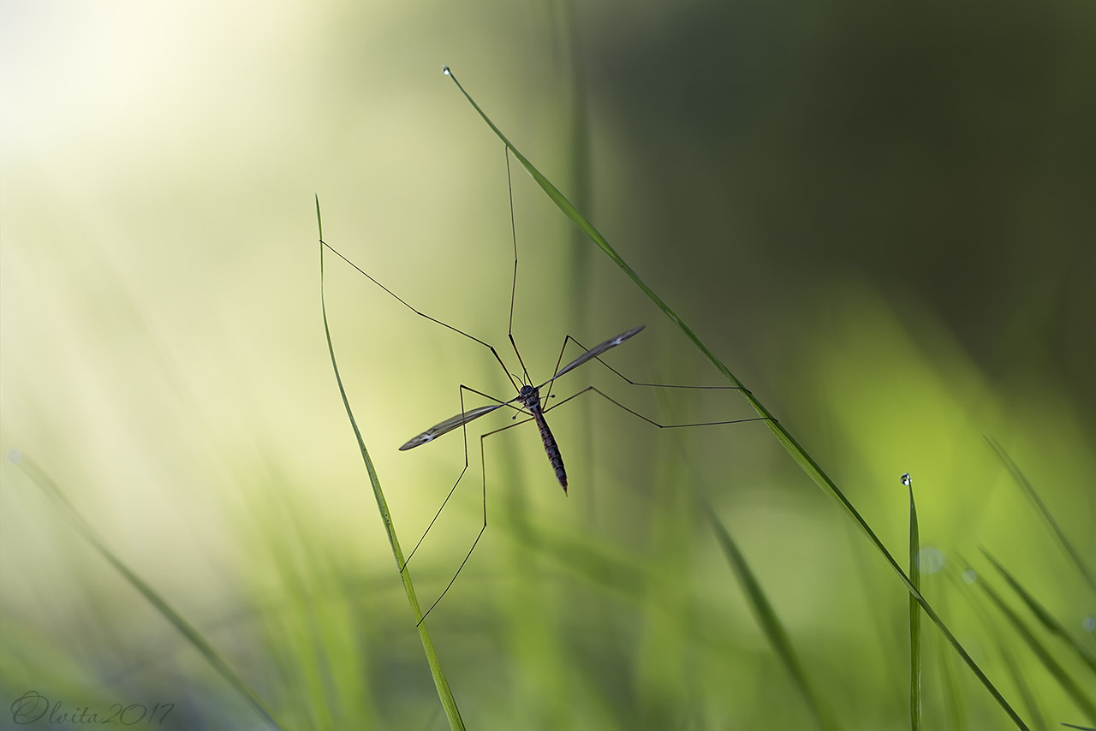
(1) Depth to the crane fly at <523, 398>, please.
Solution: 11.2 centimeters.
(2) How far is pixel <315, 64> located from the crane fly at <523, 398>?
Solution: 7.0 centimeters.
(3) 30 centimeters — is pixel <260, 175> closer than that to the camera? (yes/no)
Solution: Yes.
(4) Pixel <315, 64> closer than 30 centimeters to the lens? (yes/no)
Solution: Yes.
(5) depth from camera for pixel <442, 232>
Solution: 13.7 centimeters.
